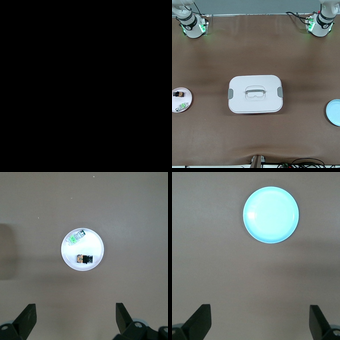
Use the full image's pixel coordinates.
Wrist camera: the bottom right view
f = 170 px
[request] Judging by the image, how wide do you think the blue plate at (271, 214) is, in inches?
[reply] about 7.4 inches
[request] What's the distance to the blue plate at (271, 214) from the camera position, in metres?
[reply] about 0.567 metres
